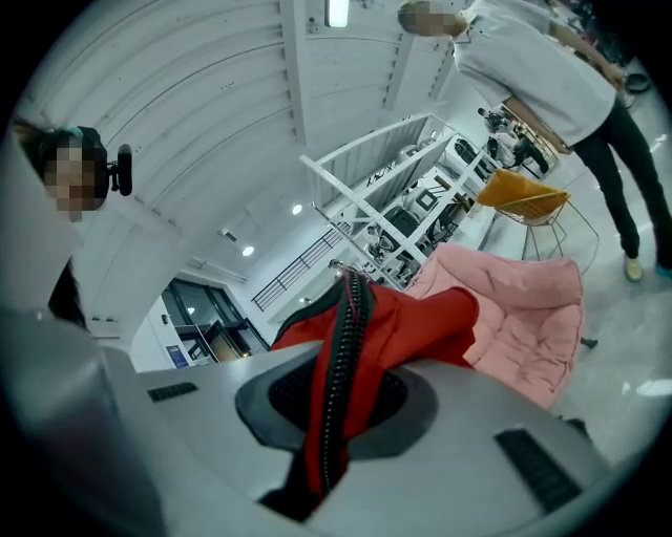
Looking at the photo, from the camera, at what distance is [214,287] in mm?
5204

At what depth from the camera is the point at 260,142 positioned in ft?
4.547

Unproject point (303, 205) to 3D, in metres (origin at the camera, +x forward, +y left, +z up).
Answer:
(6.233, 1.509, 2.473)

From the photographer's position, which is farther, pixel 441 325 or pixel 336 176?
pixel 336 176

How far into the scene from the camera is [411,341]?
0.073 m

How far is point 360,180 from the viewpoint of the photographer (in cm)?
168.3

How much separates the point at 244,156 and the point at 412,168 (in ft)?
5.811

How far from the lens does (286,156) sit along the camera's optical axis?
5.894ft

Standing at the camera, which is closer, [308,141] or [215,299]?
[308,141]

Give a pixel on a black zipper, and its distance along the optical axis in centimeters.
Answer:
[341, 377], 7.2 centimeters

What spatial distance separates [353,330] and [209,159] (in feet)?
6.418

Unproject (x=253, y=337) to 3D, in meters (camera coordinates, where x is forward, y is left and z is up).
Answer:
(4.582, 2.867, -2.398)

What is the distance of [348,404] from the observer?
0.228ft

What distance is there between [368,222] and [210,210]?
5.945ft

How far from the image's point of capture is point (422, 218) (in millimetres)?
1173

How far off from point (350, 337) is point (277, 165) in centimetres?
234.5

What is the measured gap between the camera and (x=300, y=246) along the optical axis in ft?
21.920

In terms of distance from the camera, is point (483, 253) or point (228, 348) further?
point (228, 348)
